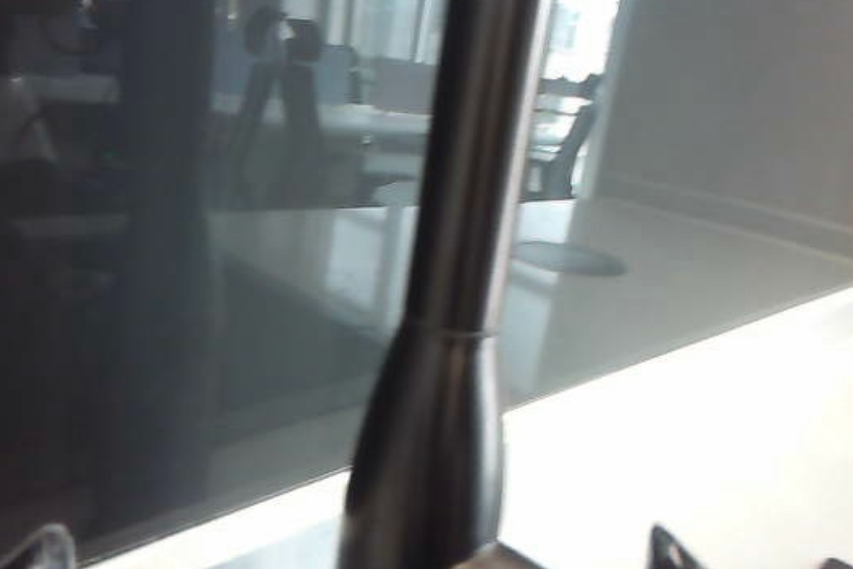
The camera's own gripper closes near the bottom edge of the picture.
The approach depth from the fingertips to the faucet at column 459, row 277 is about 0.08 m.
